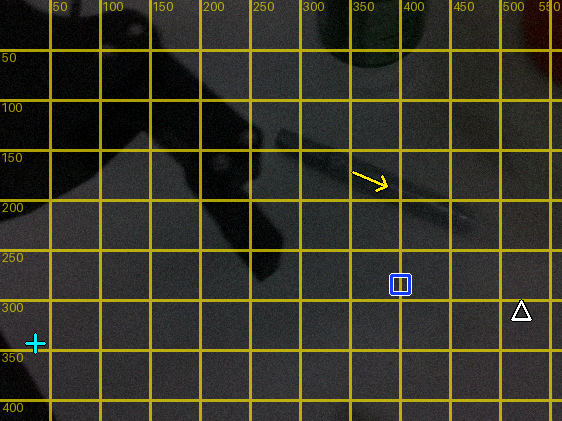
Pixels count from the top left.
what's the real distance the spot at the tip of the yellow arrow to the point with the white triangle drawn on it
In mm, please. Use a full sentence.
The distance of the spot at the tip of the yellow arrow from the point with the white triangle drawn on it is about 88 millimeters.
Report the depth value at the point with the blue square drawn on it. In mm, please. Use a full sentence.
The point with the blue square drawn on it sits 269 millimeters from the camera.
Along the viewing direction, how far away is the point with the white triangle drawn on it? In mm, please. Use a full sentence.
From the lens, the point with the white triangle drawn on it is about 259 millimeters away.
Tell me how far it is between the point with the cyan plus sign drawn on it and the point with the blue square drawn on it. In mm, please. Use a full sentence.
The point with the cyan plus sign drawn on it and the point with the blue square drawn on it are 190 millimeters apart.
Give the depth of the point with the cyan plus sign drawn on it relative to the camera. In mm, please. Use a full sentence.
Seen from the camera, the point with the cyan plus sign drawn on it lies at a depth of 278 millimeters.
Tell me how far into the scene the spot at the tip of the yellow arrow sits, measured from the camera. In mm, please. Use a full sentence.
From the viewpoint of this photo, the spot at the tip of the yellow arrow is 276 millimeters away.
